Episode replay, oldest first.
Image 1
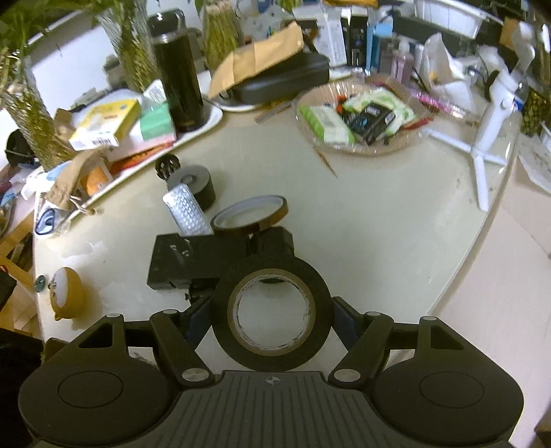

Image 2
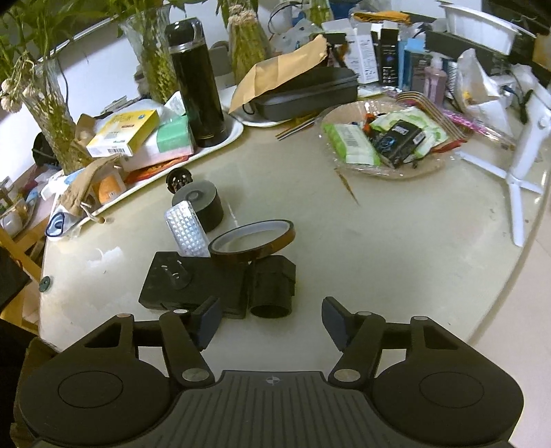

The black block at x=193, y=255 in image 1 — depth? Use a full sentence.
The black block at x=193, y=255 in image 1 is at a depth of 26 centimetres.

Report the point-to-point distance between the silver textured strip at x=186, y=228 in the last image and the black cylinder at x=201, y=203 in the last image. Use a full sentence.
Going straight from the silver textured strip at x=186, y=228 in the last image to the black cylinder at x=201, y=203 in the last image covers 4 centimetres.

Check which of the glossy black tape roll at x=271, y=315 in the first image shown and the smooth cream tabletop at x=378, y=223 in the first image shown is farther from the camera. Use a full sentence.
From the camera's viewpoint, the farther of the glossy black tape roll at x=271, y=315 in the first image shown and the smooth cream tabletop at x=378, y=223 in the first image shown is the smooth cream tabletop.

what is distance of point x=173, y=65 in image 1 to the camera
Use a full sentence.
The camera is separated from point x=173, y=65 in image 1 by 33 centimetres.

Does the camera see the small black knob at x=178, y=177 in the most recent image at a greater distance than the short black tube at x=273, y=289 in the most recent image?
Yes.

